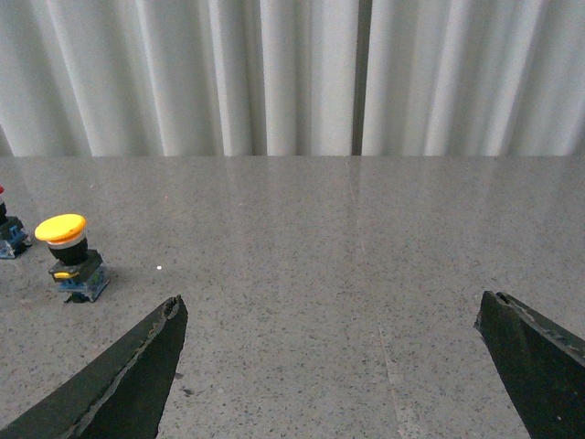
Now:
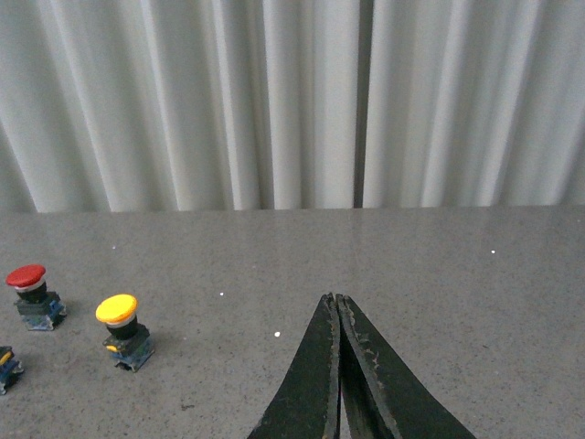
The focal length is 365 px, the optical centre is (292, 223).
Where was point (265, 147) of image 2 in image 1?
[258, 87]
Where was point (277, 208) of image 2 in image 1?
[269, 154]
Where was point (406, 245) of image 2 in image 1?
[407, 188]
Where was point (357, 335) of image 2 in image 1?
on the gripper
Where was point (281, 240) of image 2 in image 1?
[273, 181]
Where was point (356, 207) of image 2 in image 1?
[354, 154]
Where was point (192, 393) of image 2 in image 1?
hidden
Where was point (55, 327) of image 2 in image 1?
[17, 256]
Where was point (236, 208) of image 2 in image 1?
[226, 154]
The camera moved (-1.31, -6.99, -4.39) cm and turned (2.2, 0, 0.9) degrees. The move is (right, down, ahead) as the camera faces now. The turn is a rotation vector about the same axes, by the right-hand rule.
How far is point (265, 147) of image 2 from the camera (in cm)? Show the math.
Same point in image 1: (258, 87)
Lens distortion: small
Corrected for the turn = (258, 87) rotated by (-2.2, 0, -0.9) degrees = (256, 103)
Parallax in y = 103 − 147 = -44 px
Pixels from centre = 103 − 223 = -120 px
Depth = (focal length × move down − pixels from centre × move ahead) / parallax = (365 × (-6.99) − (-120) × (-4.39)) / (-44) = (-2551.35 − 526.8) / (-44) = -3078.15 / (-44) = 70.0 cm
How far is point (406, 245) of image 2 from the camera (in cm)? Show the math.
Same point in image 1: (407, 188)
Lens distortion: small
Corrected for the turn = (407, 188) rotated by (-2.2, 0, -0.9) degrees = (406, 200)
Parallax in y = 200 − 245 = -45 px
Pixels from centre = 200 − 223 = -23 px
Depth = (focal length × move down − pixels from centre × move ahead) / parallax = (365 × (-6.99) − (-23) × (-4.39)) / (-45) = (-2551.35 − 100.97) / (-45) = -2652.32 / (-45) = 58.9 cm
